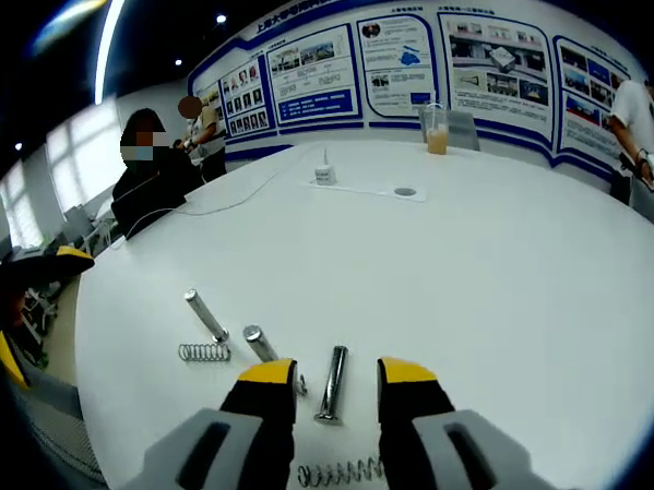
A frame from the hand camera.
- Looking at this photo, is the spot at (473, 370) farther from the camera than the spot at (307, 159)?
- no
- How far away from the viewer does the spot at (395, 195) sit? Answer in inches. Tell me briefly.
- Depth: 15.4 in.
- For the spot at (497, 180) and the spot at (474, 314), how much farther from the camera is the first? Answer in inches. Tell me briefly.
- Estimated 10.4 in.
- The spot at (490, 223) is how far from the camera? Answer in inches. Tell me briefly.
- It's roughly 11.0 in from the lens.
- I'd like the distance from the camera to the spot at (472, 164). Answer in inches. Tell me briefly.
- About 21.6 in from the camera.
- Taking depth into account, what's the distance between the spot at (472, 164) and the spot at (474, 314)? Answer in inches. Tell me briefly.
- ~22.5 in
